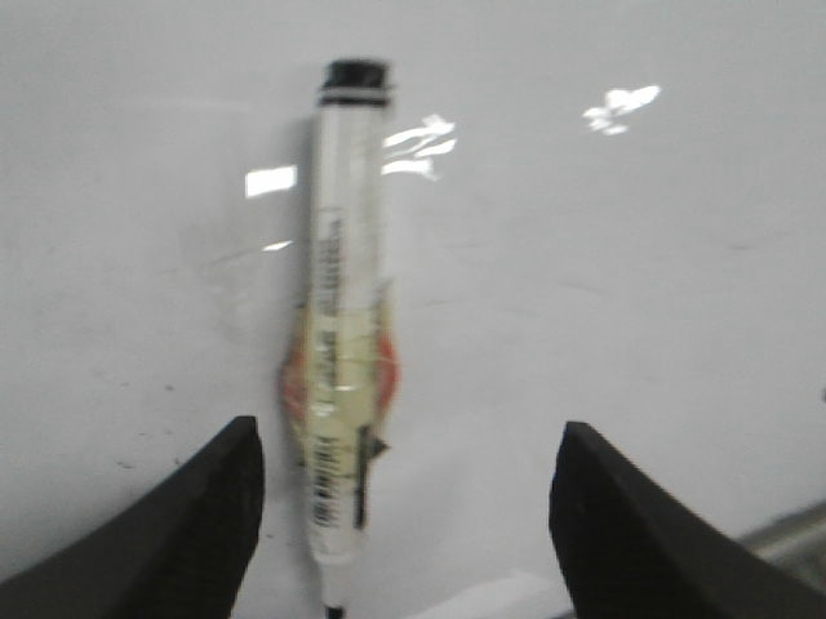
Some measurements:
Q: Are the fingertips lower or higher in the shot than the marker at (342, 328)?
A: lower
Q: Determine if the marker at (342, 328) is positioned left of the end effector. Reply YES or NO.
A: YES
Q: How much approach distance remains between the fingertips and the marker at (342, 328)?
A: 4.1cm
